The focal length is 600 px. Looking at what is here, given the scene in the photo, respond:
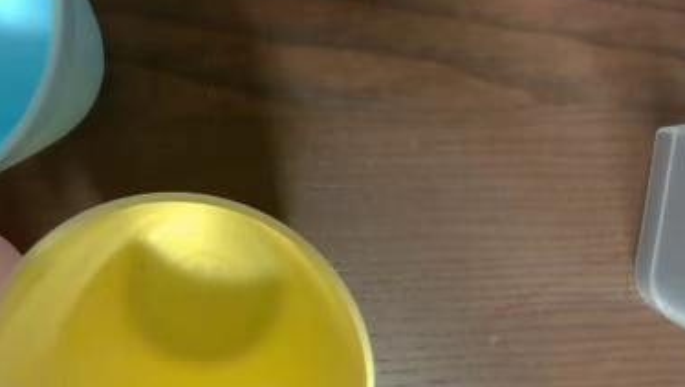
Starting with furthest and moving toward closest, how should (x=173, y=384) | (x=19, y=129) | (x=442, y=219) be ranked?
1. (x=442, y=219)
2. (x=173, y=384)
3. (x=19, y=129)

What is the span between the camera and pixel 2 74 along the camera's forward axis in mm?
177

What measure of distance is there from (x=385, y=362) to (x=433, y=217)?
53mm

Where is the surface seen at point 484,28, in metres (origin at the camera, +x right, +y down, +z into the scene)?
(0.047, -0.055, 0.203)

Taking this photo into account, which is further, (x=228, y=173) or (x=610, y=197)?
(x=610, y=197)

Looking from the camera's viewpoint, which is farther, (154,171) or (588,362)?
(588,362)

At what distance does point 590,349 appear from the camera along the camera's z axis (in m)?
0.220

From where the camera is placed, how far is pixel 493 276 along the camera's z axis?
211 mm

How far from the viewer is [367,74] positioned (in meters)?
0.197

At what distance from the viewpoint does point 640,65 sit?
0.214 metres

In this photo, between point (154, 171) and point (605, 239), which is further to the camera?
point (605, 239)

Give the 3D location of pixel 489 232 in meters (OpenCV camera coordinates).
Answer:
(0.051, 0.014, 0.210)

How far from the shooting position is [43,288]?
0.405ft

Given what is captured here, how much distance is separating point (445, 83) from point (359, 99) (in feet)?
0.098

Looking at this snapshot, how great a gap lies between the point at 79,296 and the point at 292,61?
3.77 inches

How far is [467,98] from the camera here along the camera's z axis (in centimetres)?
20.4

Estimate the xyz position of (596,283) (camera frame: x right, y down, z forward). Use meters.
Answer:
(0.092, 0.033, 0.218)

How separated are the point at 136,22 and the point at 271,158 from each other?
0.193 feet

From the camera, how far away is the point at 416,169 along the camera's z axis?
0.203m

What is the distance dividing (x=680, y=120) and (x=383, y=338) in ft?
0.434

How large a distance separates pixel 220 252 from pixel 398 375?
3.01 inches

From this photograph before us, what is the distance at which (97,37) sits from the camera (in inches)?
6.60

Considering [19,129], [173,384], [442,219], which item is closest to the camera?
[19,129]
